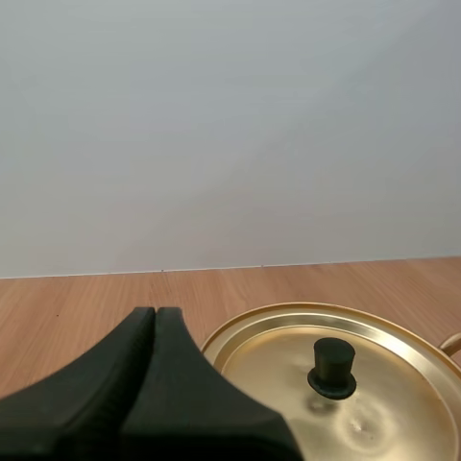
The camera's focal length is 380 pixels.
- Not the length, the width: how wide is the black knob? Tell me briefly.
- Maybe 0.8 in.
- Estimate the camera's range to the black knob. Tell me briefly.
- Roughly 8.3 in from the viewpoint.
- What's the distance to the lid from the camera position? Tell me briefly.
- The lid sits about 8.4 in away.
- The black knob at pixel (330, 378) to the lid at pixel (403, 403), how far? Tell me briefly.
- roughly 1.8 in
